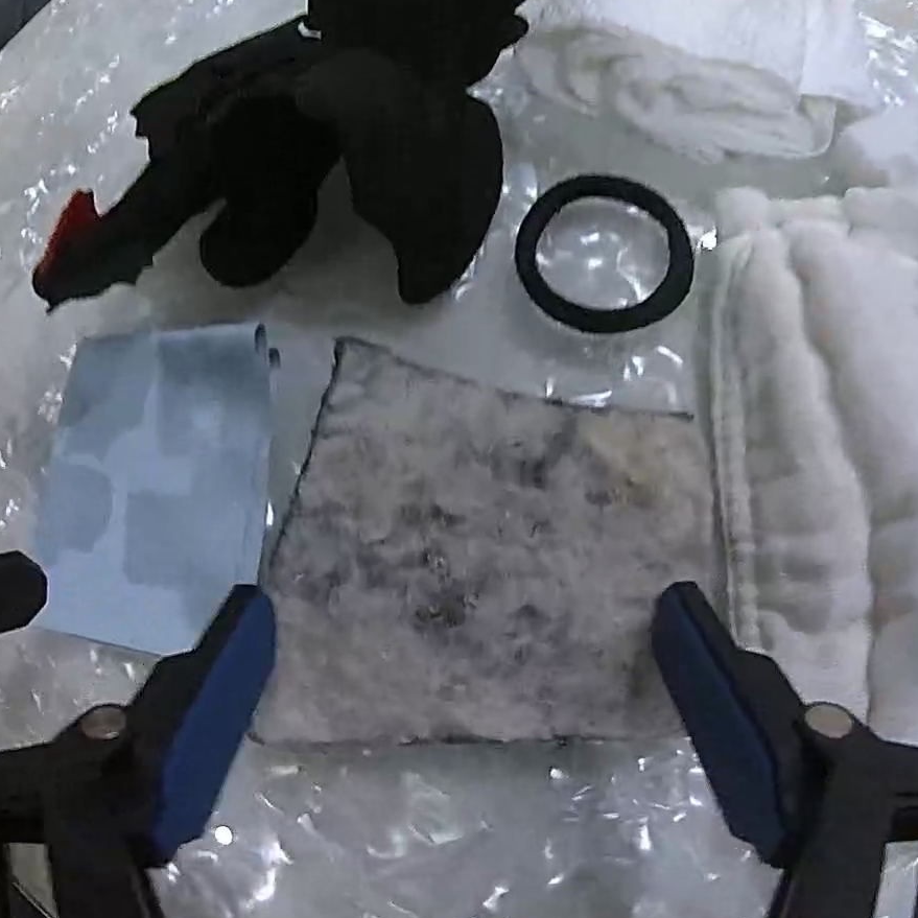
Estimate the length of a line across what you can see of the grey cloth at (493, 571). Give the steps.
Real span ≈ 7.6 cm
Opposite edges: (456, 740), (533, 398)
Span in the image = √((533 - 456)² + (740 - 398)²) = 351 px
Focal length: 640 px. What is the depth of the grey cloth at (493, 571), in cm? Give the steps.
Distance = focal length · real span / span in the image = 640 · 7.6 / 351 = 13.9 cm
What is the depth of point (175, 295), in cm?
17.9
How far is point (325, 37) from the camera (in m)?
0.16
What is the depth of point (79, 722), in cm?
7.2
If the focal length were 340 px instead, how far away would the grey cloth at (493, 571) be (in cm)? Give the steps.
Distance = focal length · real span / span in the image = 340 · 7.6 / 351 = 7.4 cm
